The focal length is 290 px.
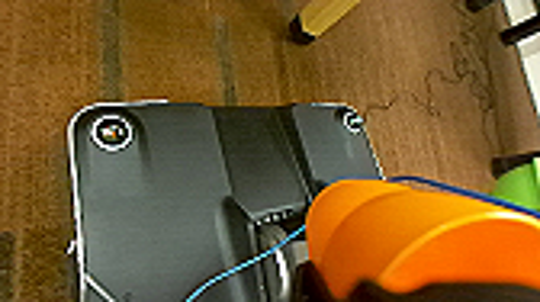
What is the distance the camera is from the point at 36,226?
584mm

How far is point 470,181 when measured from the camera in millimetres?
1575

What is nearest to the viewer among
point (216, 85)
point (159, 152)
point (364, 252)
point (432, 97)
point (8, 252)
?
point (364, 252)

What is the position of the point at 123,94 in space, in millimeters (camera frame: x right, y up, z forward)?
(-370, 143, 737)

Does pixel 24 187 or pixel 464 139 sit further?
pixel 464 139

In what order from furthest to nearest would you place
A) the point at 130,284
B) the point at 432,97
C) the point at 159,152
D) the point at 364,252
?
the point at 432,97
the point at 159,152
the point at 130,284
the point at 364,252

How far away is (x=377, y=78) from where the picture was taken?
1347 mm

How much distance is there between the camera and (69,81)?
681 mm

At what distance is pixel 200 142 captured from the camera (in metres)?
0.516

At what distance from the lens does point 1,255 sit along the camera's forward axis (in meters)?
0.547

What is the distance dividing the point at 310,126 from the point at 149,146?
14.01 inches

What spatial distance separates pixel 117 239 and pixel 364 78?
117.1 cm

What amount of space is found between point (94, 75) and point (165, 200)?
449mm

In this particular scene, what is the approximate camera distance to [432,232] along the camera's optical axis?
106mm

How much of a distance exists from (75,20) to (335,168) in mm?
733

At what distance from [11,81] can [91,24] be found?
232mm

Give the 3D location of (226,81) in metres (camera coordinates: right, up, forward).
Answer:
(-0.135, 0.216, 0.908)

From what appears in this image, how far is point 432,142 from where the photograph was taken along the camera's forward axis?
146.3 centimetres

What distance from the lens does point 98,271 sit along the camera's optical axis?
15.72 inches

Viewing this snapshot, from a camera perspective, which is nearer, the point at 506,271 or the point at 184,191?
the point at 506,271

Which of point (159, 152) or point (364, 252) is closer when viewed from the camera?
point (364, 252)

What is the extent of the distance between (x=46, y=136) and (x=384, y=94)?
1.254m

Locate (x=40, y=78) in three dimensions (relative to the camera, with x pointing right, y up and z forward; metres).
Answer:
(-0.515, 0.163, 0.652)
